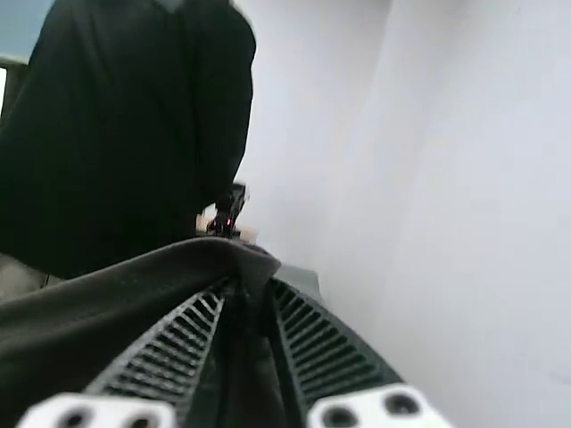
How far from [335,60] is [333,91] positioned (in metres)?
0.113

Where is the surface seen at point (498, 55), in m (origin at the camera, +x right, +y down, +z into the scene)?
(0.482, -0.336, 0.900)

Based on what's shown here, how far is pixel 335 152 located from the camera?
4.965 feet

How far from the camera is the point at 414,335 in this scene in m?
0.959

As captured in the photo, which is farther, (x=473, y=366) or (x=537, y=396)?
(x=473, y=366)

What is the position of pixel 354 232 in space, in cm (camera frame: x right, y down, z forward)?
(25.1, 8.4, 136.5)

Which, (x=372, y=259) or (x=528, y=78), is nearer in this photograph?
(x=528, y=78)

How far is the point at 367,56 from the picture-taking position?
1.482 meters

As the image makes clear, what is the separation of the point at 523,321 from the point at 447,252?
10.16 inches

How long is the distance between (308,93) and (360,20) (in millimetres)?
317

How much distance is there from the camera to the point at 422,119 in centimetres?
113.4

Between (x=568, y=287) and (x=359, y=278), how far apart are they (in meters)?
0.710

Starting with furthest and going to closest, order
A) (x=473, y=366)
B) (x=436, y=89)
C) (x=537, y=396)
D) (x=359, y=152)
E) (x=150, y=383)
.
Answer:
(x=359, y=152), (x=436, y=89), (x=473, y=366), (x=537, y=396), (x=150, y=383)

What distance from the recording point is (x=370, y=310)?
3.859 feet

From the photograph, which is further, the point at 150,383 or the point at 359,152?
the point at 359,152

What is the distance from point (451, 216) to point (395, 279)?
0.822ft

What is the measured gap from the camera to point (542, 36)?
786 mm

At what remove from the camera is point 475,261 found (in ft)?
2.671

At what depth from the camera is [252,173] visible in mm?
1525

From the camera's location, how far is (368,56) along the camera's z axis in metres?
1.481

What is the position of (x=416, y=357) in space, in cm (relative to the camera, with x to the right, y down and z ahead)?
(31.4, 34.6, 94.0)

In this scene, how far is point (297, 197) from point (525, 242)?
35.68 inches

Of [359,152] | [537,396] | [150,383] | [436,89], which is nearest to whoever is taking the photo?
[150,383]
